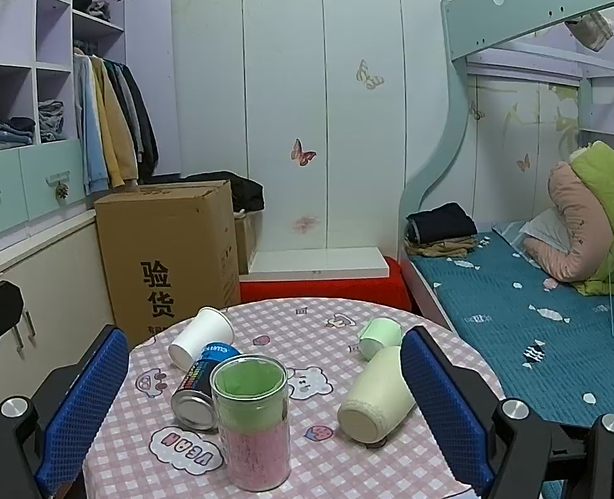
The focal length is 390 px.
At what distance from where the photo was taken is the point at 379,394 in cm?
38.9

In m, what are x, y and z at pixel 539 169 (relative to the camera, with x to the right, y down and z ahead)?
(1.333, -0.425, 1.866)

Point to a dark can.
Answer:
(203, 386)

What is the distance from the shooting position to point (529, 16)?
35.76 inches

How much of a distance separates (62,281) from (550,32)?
260.3 centimetres

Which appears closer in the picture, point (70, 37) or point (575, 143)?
point (70, 37)

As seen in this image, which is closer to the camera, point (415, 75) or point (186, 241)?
point (186, 241)

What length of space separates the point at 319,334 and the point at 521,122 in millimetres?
1830

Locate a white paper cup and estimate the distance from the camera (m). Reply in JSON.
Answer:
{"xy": [200, 337], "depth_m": 0.537}

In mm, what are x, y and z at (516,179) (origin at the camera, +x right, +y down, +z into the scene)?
(1172, -362, 1889)

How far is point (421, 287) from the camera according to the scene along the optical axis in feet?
5.172

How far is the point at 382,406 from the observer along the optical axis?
0.379 m

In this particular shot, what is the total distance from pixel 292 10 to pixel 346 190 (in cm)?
95.5

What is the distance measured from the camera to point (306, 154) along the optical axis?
187.3cm

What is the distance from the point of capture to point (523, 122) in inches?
70.38

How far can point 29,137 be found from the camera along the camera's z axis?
984mm

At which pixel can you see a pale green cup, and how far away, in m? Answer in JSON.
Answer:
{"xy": [378, 336], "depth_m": 0.536}

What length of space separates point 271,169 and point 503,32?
126.5cm

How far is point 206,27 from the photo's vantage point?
5.435ft

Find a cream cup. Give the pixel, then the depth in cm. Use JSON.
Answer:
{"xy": [378, 402], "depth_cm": 38.1}

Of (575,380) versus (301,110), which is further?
(301,110)
